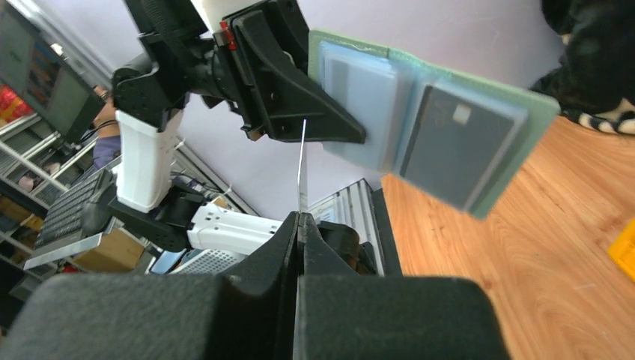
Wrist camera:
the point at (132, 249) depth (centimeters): 364
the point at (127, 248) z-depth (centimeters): 362
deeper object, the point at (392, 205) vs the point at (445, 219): point at (392, 205)
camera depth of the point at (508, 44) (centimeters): 61
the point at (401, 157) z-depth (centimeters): 23
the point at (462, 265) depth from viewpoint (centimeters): 48
